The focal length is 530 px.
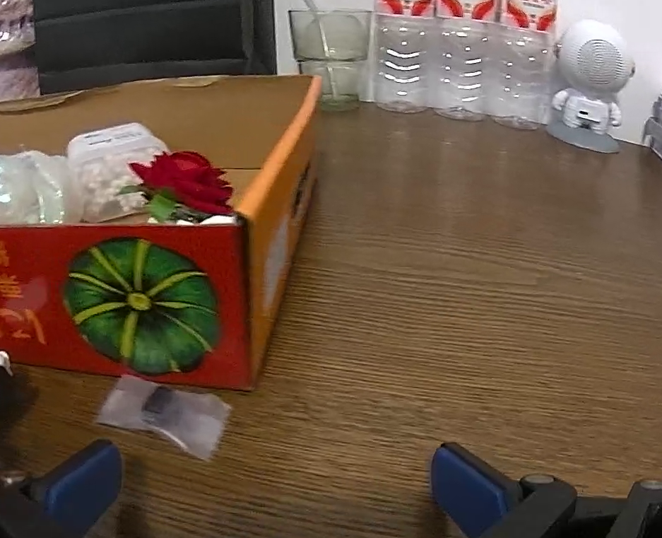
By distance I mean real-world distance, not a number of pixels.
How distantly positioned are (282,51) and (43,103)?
30.0 centimetres

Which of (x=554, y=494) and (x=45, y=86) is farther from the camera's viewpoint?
(x=45, y=86)

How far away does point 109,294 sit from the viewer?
0.553ft

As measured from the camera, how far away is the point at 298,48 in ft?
1.713

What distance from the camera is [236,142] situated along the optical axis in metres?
0.365

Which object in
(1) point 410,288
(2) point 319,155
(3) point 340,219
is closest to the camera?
(1) point 410,288

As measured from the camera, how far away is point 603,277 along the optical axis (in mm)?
272

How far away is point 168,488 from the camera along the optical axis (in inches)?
6.00

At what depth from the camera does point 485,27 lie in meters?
0.476

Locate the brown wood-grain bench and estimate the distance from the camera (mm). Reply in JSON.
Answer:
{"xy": [489, 323], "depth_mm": 233}

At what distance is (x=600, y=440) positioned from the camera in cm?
17.4

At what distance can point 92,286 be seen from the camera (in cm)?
16.7

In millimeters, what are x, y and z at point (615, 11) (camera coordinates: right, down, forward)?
(320, -292, 473)

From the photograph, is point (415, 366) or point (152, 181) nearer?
point (415, 366)

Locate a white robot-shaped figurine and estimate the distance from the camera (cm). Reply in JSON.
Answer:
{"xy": [588, 86], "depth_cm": 47.1}

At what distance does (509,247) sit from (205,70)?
347 mm

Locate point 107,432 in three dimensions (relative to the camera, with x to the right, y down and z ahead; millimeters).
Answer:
(-80, 58, 169)

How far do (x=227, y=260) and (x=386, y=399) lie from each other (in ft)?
0.263

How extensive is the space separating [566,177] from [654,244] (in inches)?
4.43
